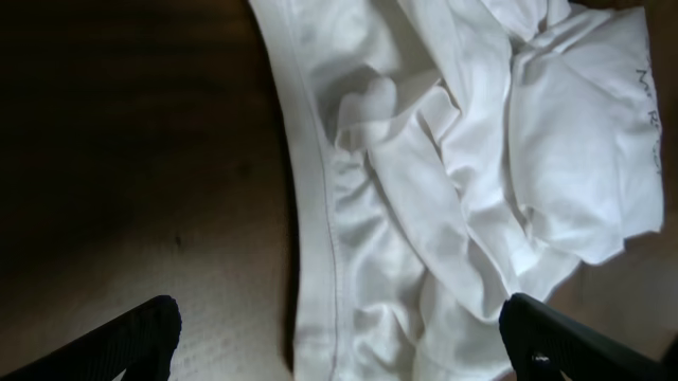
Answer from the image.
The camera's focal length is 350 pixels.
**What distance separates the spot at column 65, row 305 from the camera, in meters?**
About 0.114 meters

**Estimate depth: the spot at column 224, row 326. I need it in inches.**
About 5.6 inches

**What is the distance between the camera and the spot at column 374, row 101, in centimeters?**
About 15.2 centimeters

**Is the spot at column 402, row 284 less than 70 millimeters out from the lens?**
No

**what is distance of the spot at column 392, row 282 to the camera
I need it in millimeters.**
About 173 millimeters

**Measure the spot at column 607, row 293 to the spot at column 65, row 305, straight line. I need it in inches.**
About 16.1 inches

